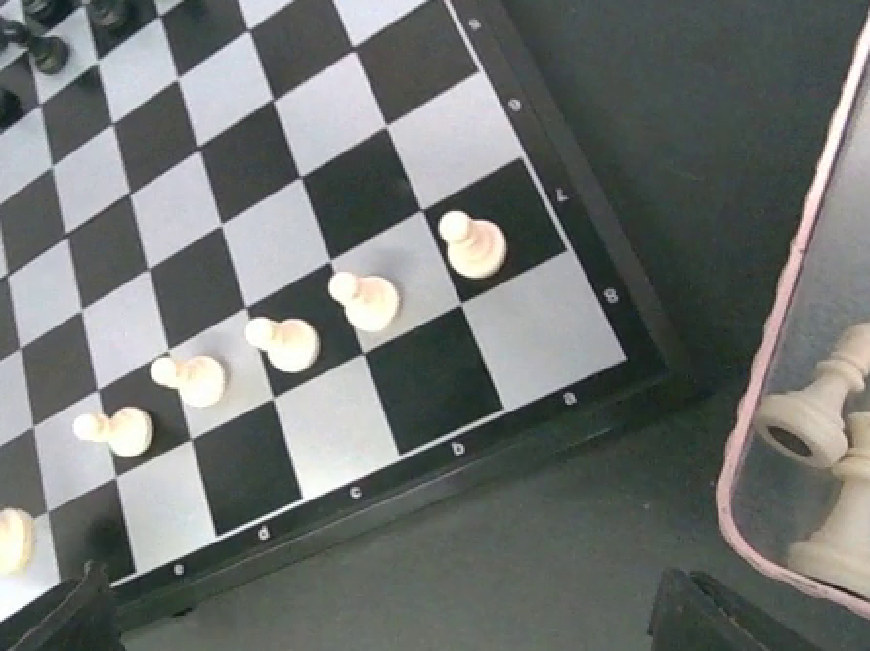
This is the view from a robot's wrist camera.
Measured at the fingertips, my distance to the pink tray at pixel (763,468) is 5 inches.
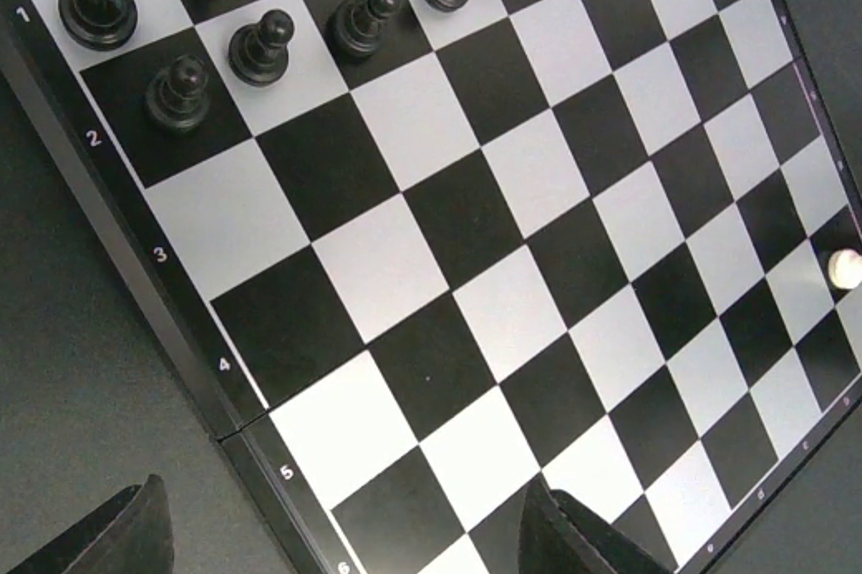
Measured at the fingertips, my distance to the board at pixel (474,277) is 4 inches.
